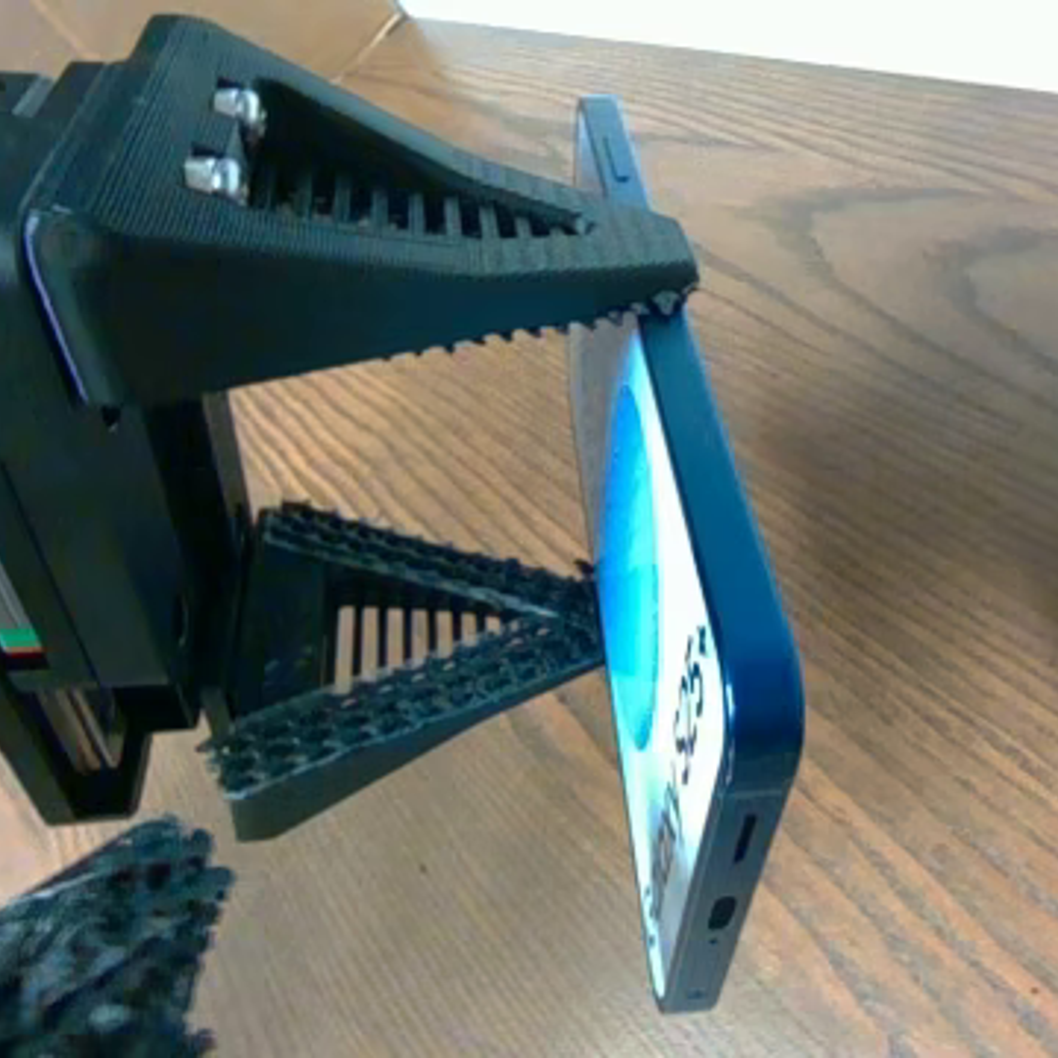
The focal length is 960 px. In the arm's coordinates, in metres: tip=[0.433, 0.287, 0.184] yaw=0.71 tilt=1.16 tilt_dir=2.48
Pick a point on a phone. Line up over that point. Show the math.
Phone: at (695, 630)
Where the gripper would land: (688, 921)
Error right in the image ~ 0.012 m
Error up in the image ~ 0.020 m
Image right, in the arm's axes = (cos(yaw), sin(yaw)) = (cos(0.71), sin(0.71)) = (0.758, 0.652)
Image up, in the arm's axes = (-sin(yaw), cos(yaw)) = (-0.652, 0.758)
Move = error right * image right + error up * image up = 0.012 * (0.758, 0.652) + 0.020 * (-0.652, 0.758) = (-0.004, 0.023) m
Goal = tip + move = (0.433, 0.287) + (-0.004, 0.023) = (0.429, 0.310) m
Distance to move = sqrt((-0.004)**2 + 0.023**2) = 0.023 m
Lined up before the move (within 0.02 m)? 0.023 >= 0.02, so no
